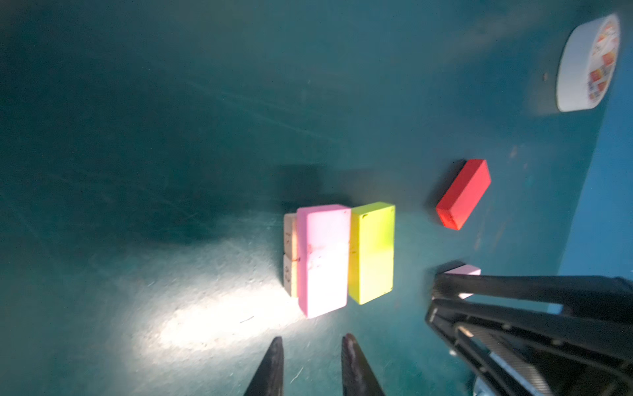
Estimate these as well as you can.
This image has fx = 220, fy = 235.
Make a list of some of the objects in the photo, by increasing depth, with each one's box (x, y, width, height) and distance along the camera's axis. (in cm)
pink block: [296, 205, 55, 113], 12.6 cm
wooden block: [284, 213, 14, 48], 13.7 cm
wooden block: [283, 254, 15, 44], 13.8 cm
yellow-green block: [348, 202, 47, 102], 14.7 cm
red block: [436, 159, 55, 71], 20.5 cm

